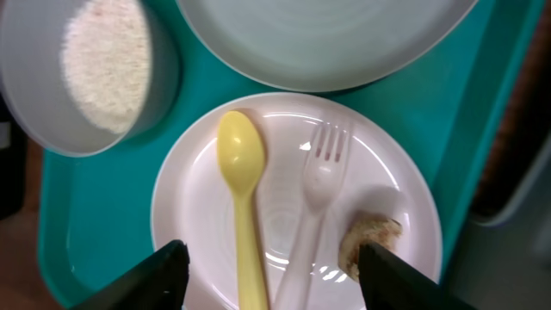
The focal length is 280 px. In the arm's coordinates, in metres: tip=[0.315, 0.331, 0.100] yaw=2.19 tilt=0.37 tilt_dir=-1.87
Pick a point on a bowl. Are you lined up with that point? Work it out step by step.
Bowl: pixel (50, 119)
Spot straight below the gripper: (306, 186)
Error right in the image ≈ -0.183 m
Error up in the image ≈ 0.043 m
Image right, in the arm's axes = (cos(yaw), sin(yaw)) = (cos(2.19), sin(2.19)) = (-0.580, 0.814)
Image up, in the arm's axes = (-sin(yaw), cos(yaw)) = (-0.814, -0.580)
Move = error right × image right + error up × image up = -0.183 × (-0.580, 0.814) + 0.043 × (-0.814, -0.580) = (0.071, -0.174) m
Target = tip + move = (0.315, 0.331) + (0.071, -0.174) = (0.386, 0.157) m
Distance to move = √(0.071² + (-0.174)²) = 0.188 m
Lined up (within 0.02 m)? 0.188 ≥ 0.02, so no
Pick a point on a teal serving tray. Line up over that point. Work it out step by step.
Teal serving tray: pixel (436, 103)
Spot straight below the gripper: (306, 186)
Error right in the image ≈ 0.076 m
Error up in the image ≈ 0.055 m
Image right, in the arm's axes = (cos(yaw), sin(yaw)) = (cos(2.19), sin(2.19)) = (-0.580, 0.814)
Image up, in the arm's axes = (-sin(yaw), cos(yaw)) = (-0.814, -0.580)
Move = error right × image right + error up × image up = 0.076 × (-0.580, 0.814) + 0.055 × (-0.814, -0.580) = (-0.089, 0.030) m
Target = tip + move = (0.315, 0.331) + (-0.089, 0.030) = (0.226, 0.361) m
Distance to move = √((-0.089)² + 0.030²) = 0.094 m
Lined up before moving (within 0.02 m)? 0.094 ≥ 0.02, so no
